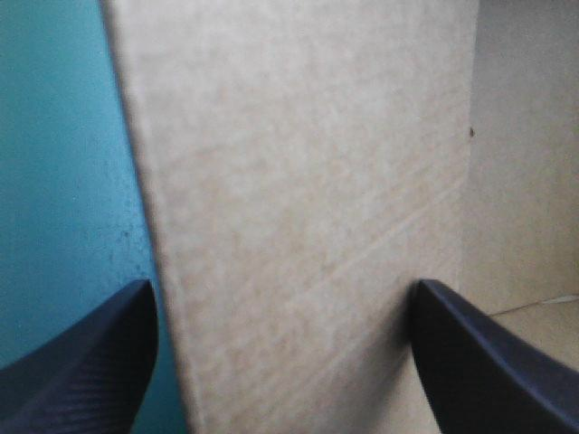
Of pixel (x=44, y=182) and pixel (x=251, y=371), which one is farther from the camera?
Pixel (x=44, y=182).
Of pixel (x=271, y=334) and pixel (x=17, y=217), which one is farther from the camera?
Pixel (x=17, y=217).
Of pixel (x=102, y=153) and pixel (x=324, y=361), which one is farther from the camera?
Pixel (x=102, y=153).
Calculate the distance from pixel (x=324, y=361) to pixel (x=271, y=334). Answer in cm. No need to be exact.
Roughly 2 centimeters.
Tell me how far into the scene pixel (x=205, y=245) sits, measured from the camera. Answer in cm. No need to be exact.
Roughly 7 centimeters.
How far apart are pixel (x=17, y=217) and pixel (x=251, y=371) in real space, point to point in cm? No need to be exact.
Roughly 31 centimeters.
